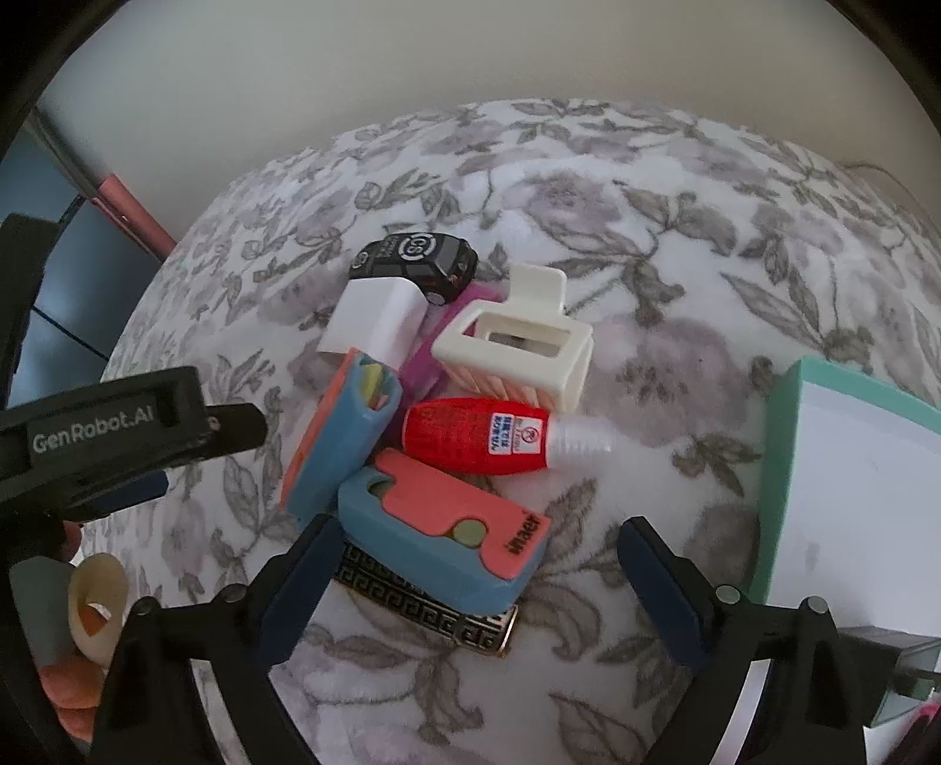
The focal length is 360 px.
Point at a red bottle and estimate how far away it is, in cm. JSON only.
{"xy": [483, 435], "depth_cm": 12.3}
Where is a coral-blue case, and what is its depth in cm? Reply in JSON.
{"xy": [446, 541], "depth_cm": 10.0}
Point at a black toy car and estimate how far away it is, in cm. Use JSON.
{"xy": [414, 262], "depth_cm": 15.7}
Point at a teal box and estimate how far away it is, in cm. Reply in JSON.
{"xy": [782, 471], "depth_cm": 8.3}
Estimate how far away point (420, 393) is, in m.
0.152
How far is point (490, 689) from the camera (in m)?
0.105
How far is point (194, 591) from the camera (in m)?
0.156
